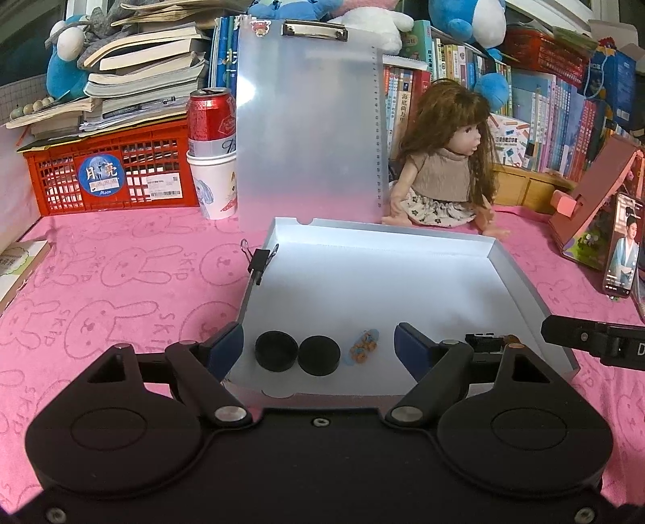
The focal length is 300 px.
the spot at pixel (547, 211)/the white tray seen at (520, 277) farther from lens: the spot at pixel (547, 211)
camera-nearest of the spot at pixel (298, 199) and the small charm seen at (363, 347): the small charm seen at (363, 347)
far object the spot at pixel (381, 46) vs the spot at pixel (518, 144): the spot at pixel (518, 144)
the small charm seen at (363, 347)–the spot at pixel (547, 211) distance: 58.3 centimetres
